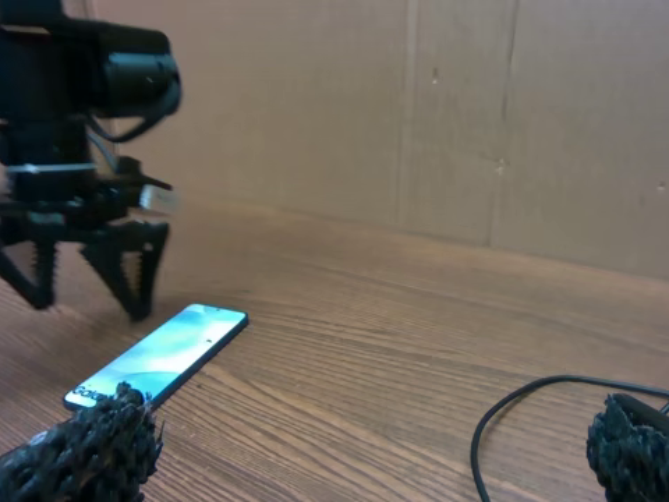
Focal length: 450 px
* **forward reach from the gripper tips to the phone @ (166, 357):** 256 millimetres.
* **side offset from the gripper to the phone @ (166, 357):** Left by 198 millimetres.
